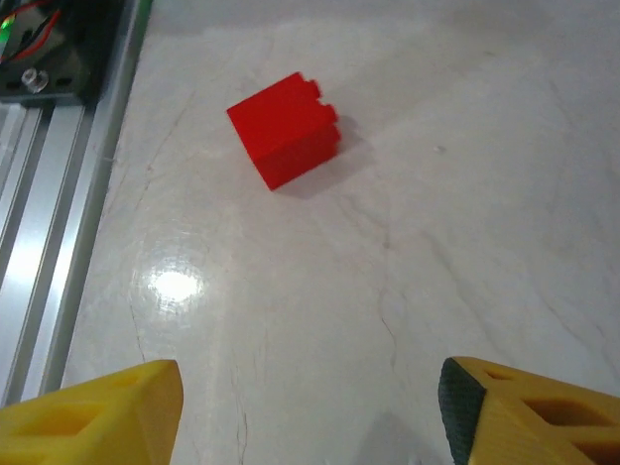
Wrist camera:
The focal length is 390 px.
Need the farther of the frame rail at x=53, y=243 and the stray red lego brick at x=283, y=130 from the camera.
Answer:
The frame rail is further.
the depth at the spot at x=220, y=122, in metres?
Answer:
Maybe 0.214 m.
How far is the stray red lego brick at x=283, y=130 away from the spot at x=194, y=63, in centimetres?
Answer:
Looks like 9.9 cm.
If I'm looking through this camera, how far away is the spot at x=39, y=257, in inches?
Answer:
Estimated at 8.0 in.
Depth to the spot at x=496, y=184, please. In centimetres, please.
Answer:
I'd estimate 17.8 cm.
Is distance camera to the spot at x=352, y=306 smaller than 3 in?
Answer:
No.
